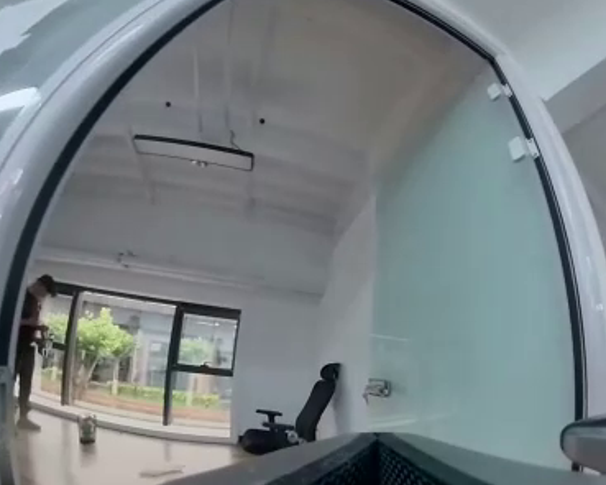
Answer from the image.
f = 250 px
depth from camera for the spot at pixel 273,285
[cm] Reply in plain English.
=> Along the camera's viewing axis, the spot at pixel 273,285 is 331 cm out.
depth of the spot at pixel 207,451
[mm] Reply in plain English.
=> The spot at pixel 207,451 lies at roughly 2312 mm from the camera.
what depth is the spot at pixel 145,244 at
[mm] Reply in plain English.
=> The spot at pixel 145,244 appears at a camera distance of 3489 mm.
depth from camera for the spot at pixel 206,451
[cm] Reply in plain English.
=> Seen from the camera, the spot at pixel 206,451 lies at a depth of 232 cm.
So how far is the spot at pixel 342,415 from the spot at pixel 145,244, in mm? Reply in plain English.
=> Going straight from the spot at pixel 342,415 to the spot at pixel 145,244 covers 3414 mm.
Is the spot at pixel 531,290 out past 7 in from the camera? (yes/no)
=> Yes
